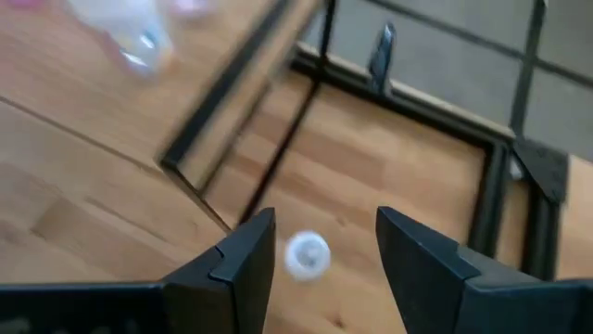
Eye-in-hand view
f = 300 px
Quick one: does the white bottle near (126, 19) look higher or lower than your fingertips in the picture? In the picture, the white bottle near (126, 19) appears higher than the fingertips.
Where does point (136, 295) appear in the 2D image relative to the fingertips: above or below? Point (136, 295) appears below the fingertips in the 2D image.
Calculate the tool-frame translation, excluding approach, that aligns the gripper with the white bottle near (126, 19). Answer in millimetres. The gripper should go 234mm to the left and 98mm up.
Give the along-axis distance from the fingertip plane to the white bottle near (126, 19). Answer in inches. About 12.6in along the axis.
